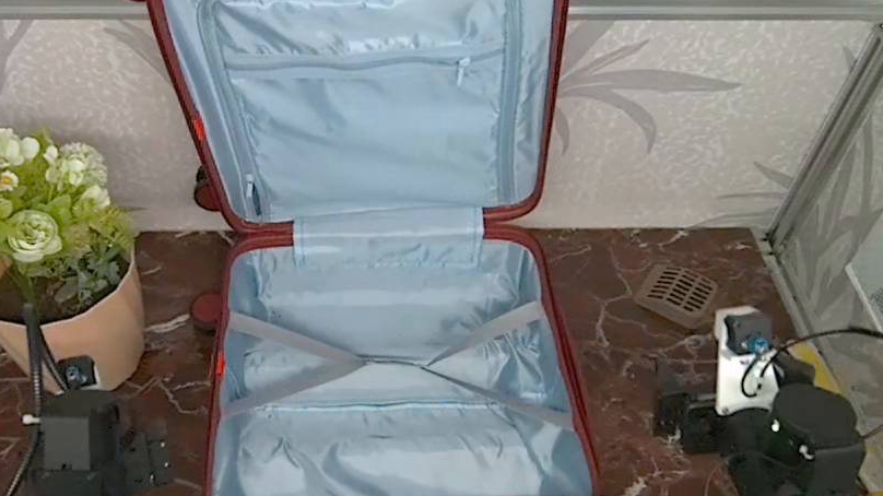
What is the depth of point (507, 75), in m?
0.89
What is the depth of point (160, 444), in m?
0.81
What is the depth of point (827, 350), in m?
1.16
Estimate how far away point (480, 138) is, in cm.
97.5
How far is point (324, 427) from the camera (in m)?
1.03
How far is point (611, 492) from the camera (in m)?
0.97
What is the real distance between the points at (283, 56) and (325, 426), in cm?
45.7
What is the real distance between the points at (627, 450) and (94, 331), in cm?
65.7
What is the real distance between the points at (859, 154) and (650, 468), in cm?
52.9
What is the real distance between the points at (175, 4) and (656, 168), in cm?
73.5
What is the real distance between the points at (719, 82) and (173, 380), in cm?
83.1
